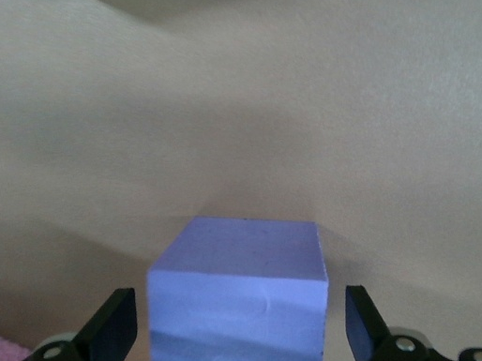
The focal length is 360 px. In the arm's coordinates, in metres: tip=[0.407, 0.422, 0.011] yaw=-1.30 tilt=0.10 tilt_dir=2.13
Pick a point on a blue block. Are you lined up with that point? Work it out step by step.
Blue block: at (238, 286)
Going straight down, the gripper lands at: (240, 293)
Gap right in the image ≈ 0.006 m
Gap up in the image ≈ 0.026 m
Image right, in the arm's axes = (cos(yaw), sin(yaw)) = (cos(-1.30), sin(-1.30)) = (0.267, -0.964)
Image up, in the arm's axes = (-sin(yaw), cos(yaw)) = (0.964, 0.267)
Move = gap right × image right + gap up × image up = 0.006 × (0.267, -0.964) + 0.026 × (0.964, 0.267) = (0.027, 0.001) m
Target = tip + move = (0.407, 0.422) + (0.027, 0.001) = (0.434, 0.423) m
Distance to move = √(0.027² + 0.001²) = 0.027 m
Lined up (within 0.02 m)? 0.027 ≥ 0.02, so no
